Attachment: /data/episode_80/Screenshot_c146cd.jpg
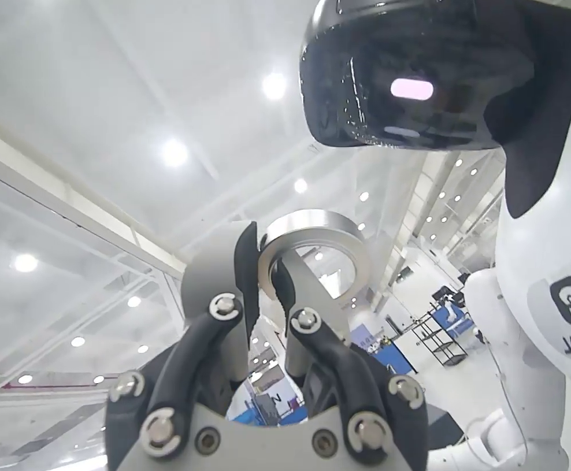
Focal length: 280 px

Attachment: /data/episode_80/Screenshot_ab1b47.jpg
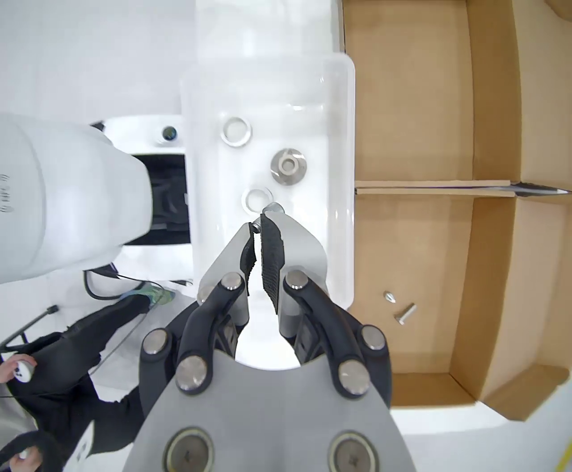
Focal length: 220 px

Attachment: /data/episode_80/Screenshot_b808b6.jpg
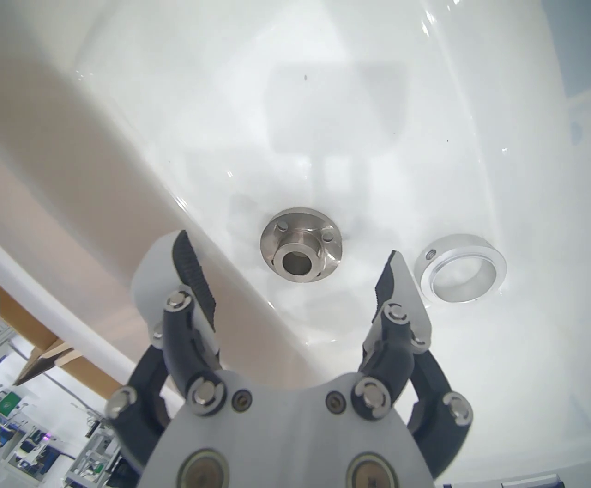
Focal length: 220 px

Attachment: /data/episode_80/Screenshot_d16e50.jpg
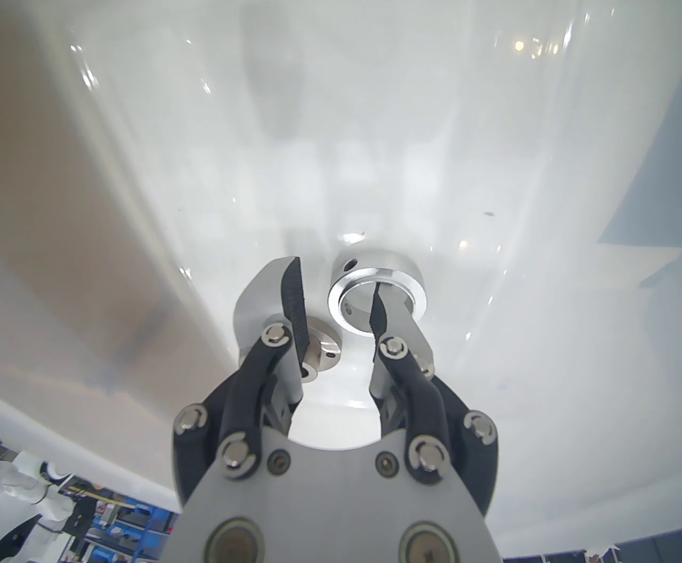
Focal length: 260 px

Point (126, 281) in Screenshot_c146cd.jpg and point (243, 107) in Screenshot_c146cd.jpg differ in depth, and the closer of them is point (243, 107) in Screenshot_c146cd.jpg.
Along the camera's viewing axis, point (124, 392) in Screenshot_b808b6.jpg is 0.07 m out.
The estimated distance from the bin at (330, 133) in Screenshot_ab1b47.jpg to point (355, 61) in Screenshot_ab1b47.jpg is 0.11 m.
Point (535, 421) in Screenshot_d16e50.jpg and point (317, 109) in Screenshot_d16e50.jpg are 0.30 m apart.
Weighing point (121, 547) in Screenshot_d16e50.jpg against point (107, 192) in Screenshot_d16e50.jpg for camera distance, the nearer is point (107, 192) in Screenshot_d16e50.jpg.
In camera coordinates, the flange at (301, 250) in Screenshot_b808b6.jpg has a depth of 0.13 m.
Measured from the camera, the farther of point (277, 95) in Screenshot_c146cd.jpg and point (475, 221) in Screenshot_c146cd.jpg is point (475, 221) in Screenshot_c146cd.jpg.
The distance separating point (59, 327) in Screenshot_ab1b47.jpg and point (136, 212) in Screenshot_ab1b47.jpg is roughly 1.54 m.
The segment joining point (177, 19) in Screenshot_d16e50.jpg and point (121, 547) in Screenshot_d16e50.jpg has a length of 5.54 m.
